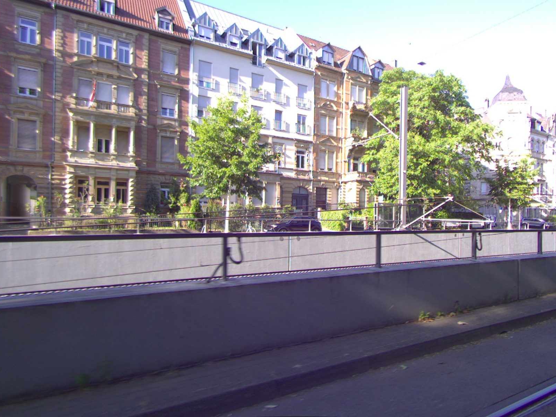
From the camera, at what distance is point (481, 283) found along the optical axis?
16.5 ft

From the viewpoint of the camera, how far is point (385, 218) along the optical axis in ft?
49.8

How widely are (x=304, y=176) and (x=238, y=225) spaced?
434 inches

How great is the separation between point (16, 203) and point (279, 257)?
27587 mm

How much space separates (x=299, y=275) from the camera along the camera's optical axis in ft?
41.7

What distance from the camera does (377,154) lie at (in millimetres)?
32639

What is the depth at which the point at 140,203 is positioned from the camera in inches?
1091

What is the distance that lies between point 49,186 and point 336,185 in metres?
25.3

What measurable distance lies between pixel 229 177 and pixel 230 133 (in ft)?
8.72

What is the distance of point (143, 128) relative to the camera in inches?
1093

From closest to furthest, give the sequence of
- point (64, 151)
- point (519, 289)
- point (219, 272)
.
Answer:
point (519, 289), point (219, 272), point (64, 151)

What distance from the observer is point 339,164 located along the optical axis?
3690 cm

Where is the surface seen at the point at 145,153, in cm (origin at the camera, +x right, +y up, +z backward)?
(-1053, 424, -2808)

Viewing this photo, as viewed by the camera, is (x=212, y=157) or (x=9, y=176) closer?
(x=212, y=157)

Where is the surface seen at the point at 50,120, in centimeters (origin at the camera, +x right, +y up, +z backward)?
(-1594, 597, -2523)

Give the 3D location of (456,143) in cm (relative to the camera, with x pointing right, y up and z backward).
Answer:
(1618, 565, -3010)

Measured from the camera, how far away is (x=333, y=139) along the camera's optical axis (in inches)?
1441

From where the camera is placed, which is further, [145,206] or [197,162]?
[145,206]

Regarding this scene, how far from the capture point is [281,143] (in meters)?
33.7

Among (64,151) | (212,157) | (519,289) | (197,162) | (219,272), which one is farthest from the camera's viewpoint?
(64,151)

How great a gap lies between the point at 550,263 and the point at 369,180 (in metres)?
30.6

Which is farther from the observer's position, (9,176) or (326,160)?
(326,160)

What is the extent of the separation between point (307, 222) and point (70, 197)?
18.9 metres
